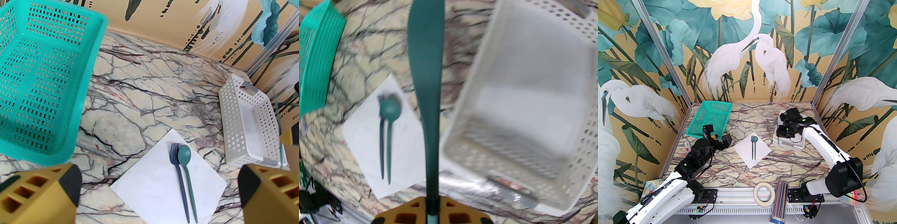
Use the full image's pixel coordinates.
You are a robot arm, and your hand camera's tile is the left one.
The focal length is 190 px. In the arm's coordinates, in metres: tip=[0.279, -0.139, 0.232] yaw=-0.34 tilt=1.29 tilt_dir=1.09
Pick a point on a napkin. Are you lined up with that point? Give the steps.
Napkin: at (149, 193)
Where the gripper would land if lowered vertically: (92, 204)
Gap right in the picture ≈ 0.099 m
Gap up in the picture ≈ 0.036 m
Picture right, in the arm's axes = (cos(yaw), sin(yaw)) = (cos(-0.34), sin(-0.34)) = (0.943, -0.333)
Picture up, in the arm's axes = (-sin(yaw), cos(yaw)) = (0.333, 0.943)
Move = gap right · picture right + gap up · picture up = 0.099 · (0.943, -0.333) + 0.036 · (0.333, 0.943) = (0.105, 0.001) m
Goal = tip + move = (0.279, -0.139) + (0.105, 0.001) = (0.384, -0.138) m
Distance to move = √(0.105² + 0.001²) = 0.105 m
Lined up (within 0.02 m)? 0.105 ≥ 0.02, so no
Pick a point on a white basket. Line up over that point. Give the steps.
White basket: at (237, 121)
Where the gripper would land if lowered vertically: (92, 204)
Gap right in the picture ≈ 0.317 m
Gap up in the picture ≈ 0.209 m
Picture right, in the arm's axes = (cos(yaw), sin(yaw)) = (cos(-0.34), sin(-0.34)) = (0.943, -0.333)
Picture up, in the arm's axes = (-sin(yaw), cos(yaw)) = (0.333, 0.943)
Move = gap right · picture right + gap up · picture up = 0.317 · (0.943, -0.333) + 0.209 · (0.333, 0.943) = (0.369, 0.092) m
Goal = tip + move = (0.279, -0.139) + (0.369, 0.092) = (0.648, -0.047) m
Distance to move = √(0.369² + 0.092²) = 0.380 m
Already lined up (within 0.02 m)? 0.380 ≥ 0.02, so no
